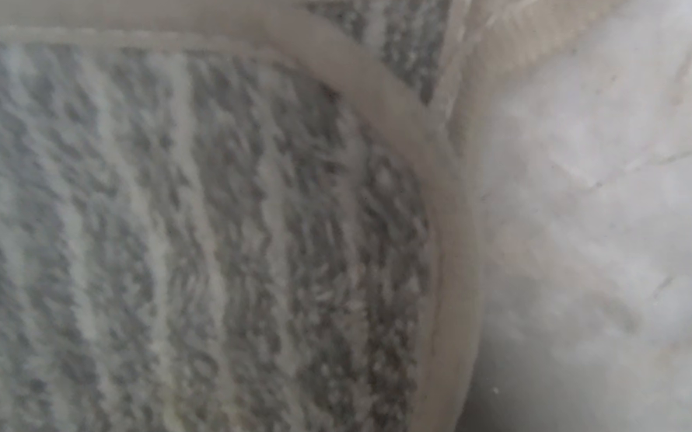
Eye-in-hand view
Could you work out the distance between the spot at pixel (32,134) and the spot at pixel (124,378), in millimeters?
44 millimeters
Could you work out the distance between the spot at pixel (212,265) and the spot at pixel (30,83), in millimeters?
38 millimeters
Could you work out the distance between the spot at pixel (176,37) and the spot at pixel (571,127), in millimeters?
57 millimeters
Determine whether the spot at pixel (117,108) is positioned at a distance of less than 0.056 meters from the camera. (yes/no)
no
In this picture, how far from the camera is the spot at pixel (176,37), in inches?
3 inches
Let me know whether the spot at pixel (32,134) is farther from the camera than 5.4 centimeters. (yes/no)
yes
